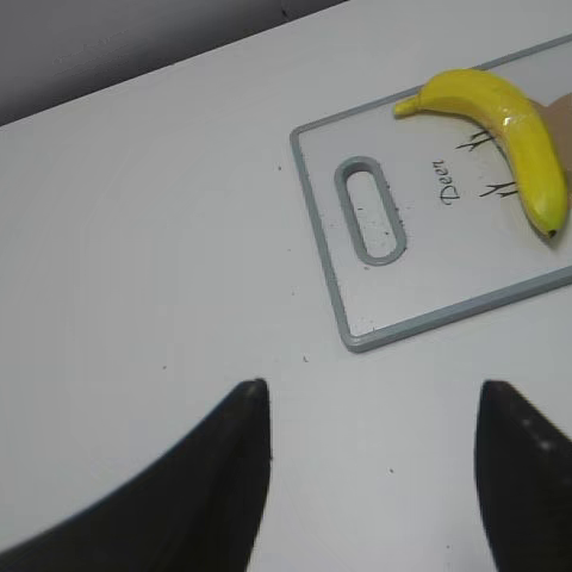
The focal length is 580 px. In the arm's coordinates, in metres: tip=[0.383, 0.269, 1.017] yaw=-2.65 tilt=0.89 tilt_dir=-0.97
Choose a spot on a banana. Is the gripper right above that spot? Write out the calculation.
Banana: at (474, 94)
Where the gripper would land: (424, 544)
Error right in the picture ≈ 0.055 m
Error up in the picture ≈ 0.317 m
Picture right, in the arm's axes = (cos(yaw), sin(yaw)) = (cos(-2.65), sin(-2.65)) = (-0.882, -0.472)
Picture up, in the arm's axes = (-sin(yaw), cos(yaw)) = (0.472, -0.882)
Move = error right * picture right + error up * picture up = 0.055 * (-0.882, -0.472) + 0.317 * (0.472, -0.882) = (0.101, -0.306) m
Goal = tip + move = (0.383, 0.269) + (0.101, -0.306) = (0.484, -0.037) m
Length of the move = sqrt(0.101^2 + (-0.306)^2) = 0.322 m
Lined up (within 0.02 m)? 0.322 >= 0.02, so no
